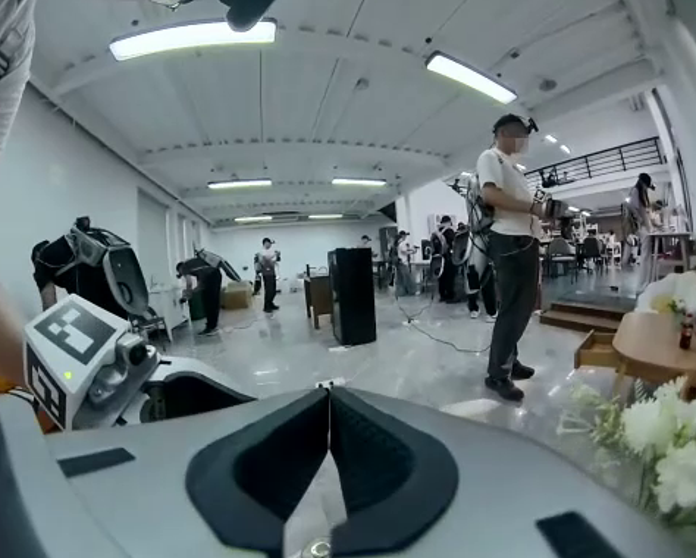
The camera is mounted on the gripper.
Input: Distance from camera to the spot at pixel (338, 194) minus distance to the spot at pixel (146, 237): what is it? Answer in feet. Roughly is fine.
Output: 6 feet
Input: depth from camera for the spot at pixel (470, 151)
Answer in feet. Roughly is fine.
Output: 11 feet
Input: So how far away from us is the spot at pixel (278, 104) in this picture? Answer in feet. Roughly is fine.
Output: 7 feet
